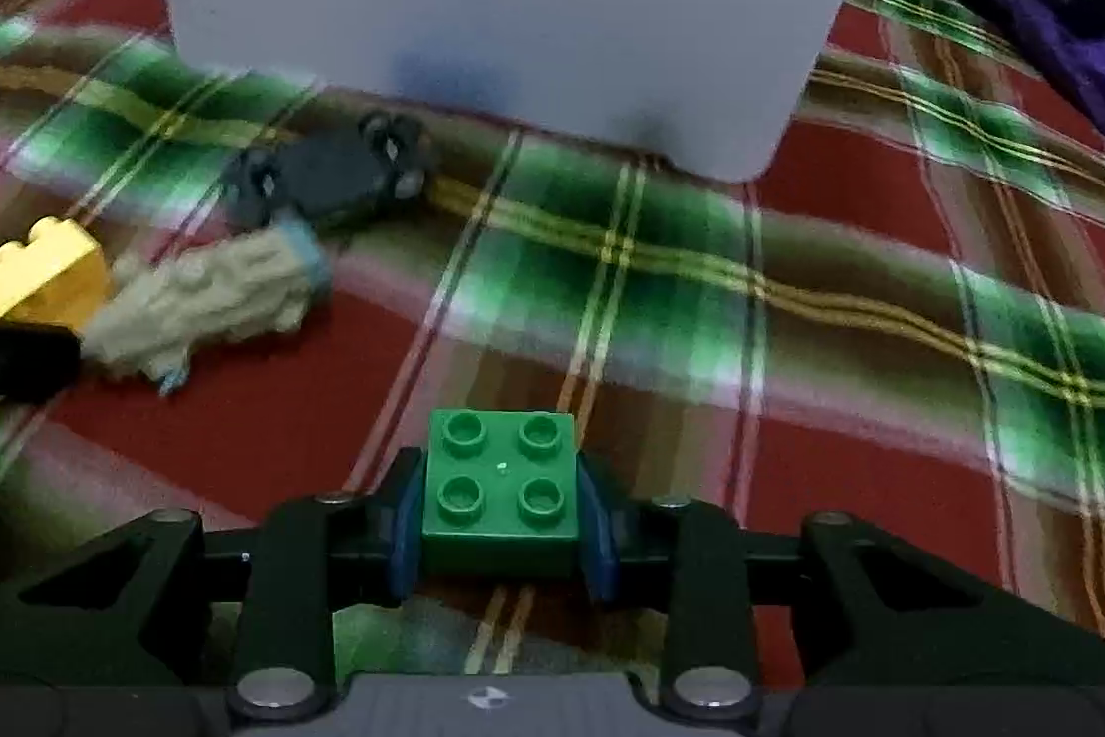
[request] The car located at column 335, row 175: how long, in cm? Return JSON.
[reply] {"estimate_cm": 6.3}
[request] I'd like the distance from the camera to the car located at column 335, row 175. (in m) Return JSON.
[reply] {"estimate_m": 0.202}
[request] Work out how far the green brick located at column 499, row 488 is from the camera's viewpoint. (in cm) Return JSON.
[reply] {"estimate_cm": 12.2}
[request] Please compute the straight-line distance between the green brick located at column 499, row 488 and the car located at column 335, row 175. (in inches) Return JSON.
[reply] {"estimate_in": 4.5}
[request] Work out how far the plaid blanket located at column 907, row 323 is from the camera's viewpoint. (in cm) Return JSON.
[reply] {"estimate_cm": 20.0}
